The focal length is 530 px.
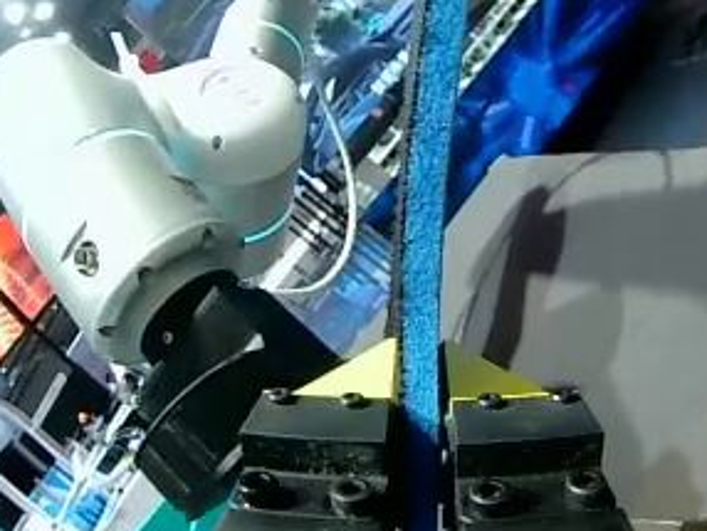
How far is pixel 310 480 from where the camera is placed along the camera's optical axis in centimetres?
8.2

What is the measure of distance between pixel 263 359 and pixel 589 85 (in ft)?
8.576

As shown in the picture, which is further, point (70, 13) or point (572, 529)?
point (70, 13)

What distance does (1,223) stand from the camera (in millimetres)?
5822

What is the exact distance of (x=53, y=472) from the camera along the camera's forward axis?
481.2 centimetres

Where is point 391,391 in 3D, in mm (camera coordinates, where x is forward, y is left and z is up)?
(97, -7, -24)

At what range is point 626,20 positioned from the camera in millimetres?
2281

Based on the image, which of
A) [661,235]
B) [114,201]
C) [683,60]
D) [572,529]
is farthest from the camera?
[683,60]

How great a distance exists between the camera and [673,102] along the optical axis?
1.854 m

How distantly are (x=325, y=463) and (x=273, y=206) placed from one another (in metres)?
0.276

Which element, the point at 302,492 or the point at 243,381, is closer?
the point at 302,492

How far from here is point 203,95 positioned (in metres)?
0.300

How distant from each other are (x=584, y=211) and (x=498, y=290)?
0.468ft

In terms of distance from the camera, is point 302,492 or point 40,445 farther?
point 40,445

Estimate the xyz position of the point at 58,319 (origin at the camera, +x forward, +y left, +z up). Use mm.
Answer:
(6028, 3838, -886)

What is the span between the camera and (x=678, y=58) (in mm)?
1995

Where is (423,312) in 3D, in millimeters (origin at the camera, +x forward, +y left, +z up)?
(89, -12, -8)

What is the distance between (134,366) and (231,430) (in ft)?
0.335

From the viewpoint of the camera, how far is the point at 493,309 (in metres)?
0.594

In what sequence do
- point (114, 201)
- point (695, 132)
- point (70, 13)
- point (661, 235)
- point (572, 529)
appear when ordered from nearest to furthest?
point (572, 529) < point (114, 201) < point (661, 235) < point (695, 132) < point (70, 13)

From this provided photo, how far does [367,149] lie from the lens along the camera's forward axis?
7.645 ft

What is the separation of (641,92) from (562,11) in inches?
22.92

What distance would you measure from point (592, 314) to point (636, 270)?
0.180 feet
